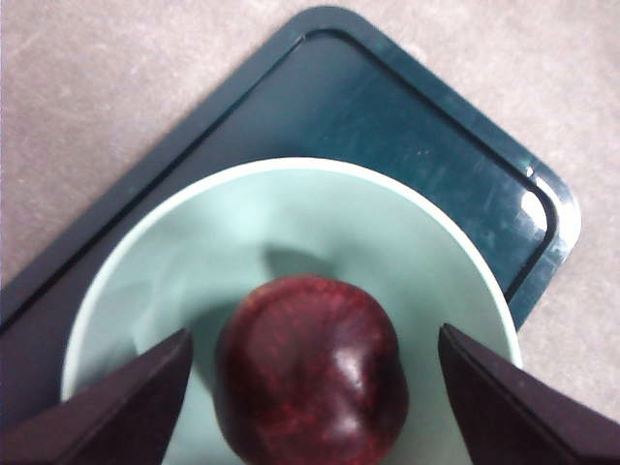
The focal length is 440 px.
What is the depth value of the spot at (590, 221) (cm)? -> 20.9
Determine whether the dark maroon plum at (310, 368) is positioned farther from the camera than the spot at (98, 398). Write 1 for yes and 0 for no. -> 1
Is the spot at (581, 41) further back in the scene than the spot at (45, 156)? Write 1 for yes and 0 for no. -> 1
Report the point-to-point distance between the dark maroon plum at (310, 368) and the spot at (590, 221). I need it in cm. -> 16.7
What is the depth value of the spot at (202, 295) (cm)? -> 16.2
